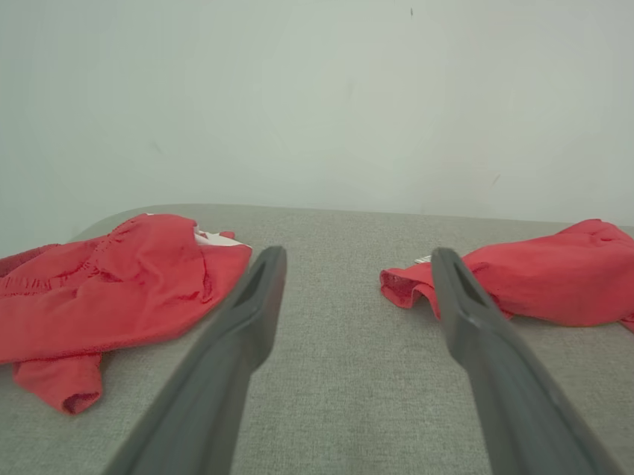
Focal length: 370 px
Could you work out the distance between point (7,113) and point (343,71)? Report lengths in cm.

56.8 cm.

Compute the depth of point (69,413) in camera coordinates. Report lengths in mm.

208 mm.

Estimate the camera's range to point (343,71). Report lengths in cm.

56.3 cm.

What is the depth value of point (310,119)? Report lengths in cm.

59.7 cm.

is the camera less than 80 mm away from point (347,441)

No.

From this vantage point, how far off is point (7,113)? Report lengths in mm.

631 mm.

